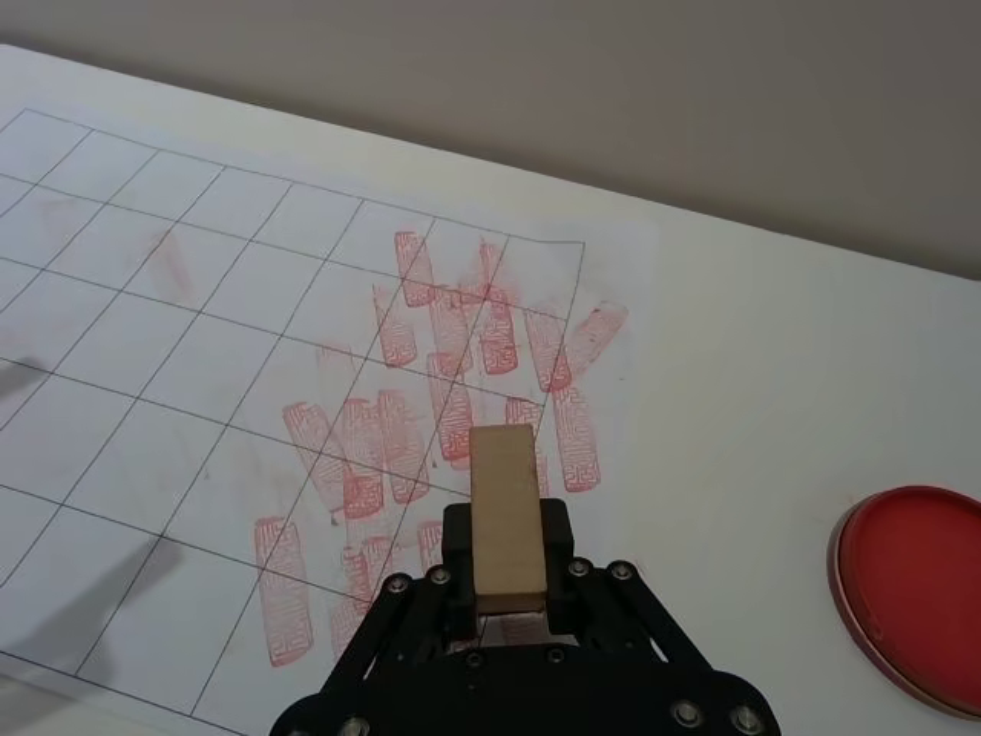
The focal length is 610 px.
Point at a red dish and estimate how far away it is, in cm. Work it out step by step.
Location: (905, 552)
Edge pixels: (904, 488), (904, 689)
Apparent span = 689 - 488 = 201 px
True span ≈ 6.1 cm
Distance = focal length * true span / apparent span = 610 * 6.1 / 201 = 18.5 cm
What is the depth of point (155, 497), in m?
0.19
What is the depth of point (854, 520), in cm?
19.1
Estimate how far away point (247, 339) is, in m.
0.22
